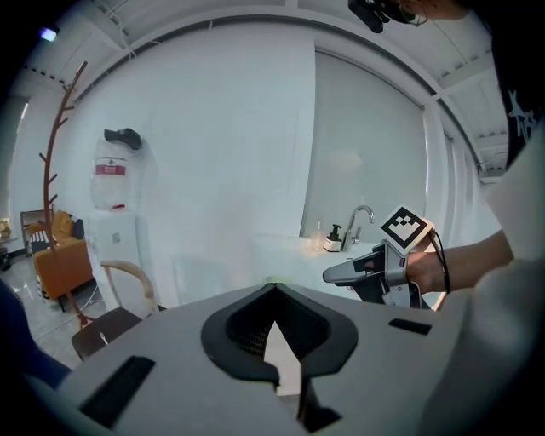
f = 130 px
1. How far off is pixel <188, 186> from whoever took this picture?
64.5 cm
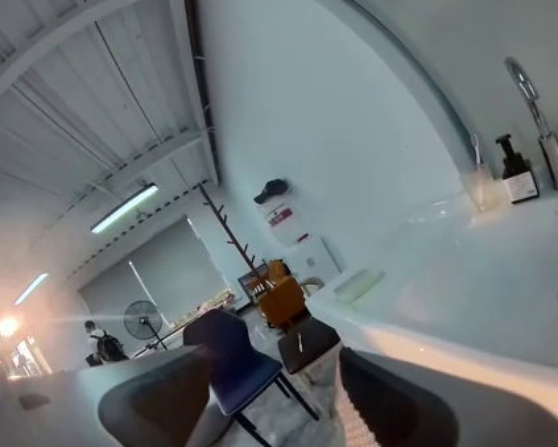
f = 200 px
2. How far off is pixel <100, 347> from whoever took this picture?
206.5 cm
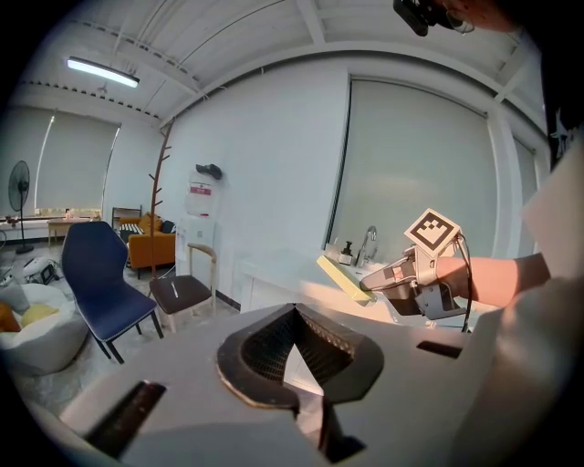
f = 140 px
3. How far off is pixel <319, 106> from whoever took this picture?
89.3 cm
